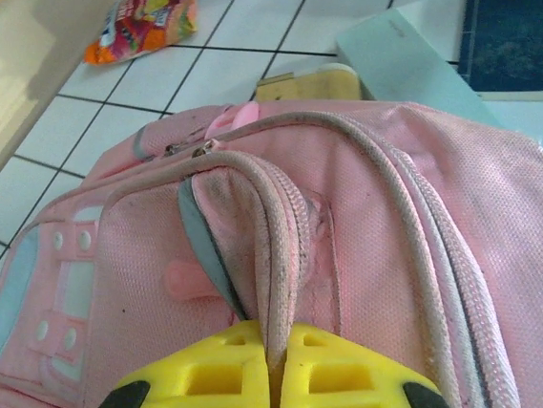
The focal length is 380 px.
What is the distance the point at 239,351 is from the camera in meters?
0.07

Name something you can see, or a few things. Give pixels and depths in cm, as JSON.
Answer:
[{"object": "student bag", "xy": [387, 233], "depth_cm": 10.6}]

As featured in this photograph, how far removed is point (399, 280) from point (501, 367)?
0.03 m

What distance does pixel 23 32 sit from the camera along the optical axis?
0.49 m

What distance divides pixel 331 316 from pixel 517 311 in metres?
0.05

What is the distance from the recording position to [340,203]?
0.387 feet

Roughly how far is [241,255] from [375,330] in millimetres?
42

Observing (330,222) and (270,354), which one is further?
(330,222)

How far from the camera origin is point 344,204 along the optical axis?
0.383ft

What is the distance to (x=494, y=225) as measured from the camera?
10.8 centimetres

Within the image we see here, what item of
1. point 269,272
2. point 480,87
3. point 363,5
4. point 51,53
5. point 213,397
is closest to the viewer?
point 213,397

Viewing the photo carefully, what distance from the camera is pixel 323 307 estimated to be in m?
0.10

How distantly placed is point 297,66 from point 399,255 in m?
0.33

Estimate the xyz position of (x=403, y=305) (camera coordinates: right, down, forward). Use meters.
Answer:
(0.033, 0.026, 0.096)

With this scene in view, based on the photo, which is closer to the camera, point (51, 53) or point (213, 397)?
point (213, 397)

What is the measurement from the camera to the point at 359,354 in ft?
0.25

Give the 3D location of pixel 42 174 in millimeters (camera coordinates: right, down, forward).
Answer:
(-271, -35, 436)

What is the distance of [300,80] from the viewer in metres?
0.31
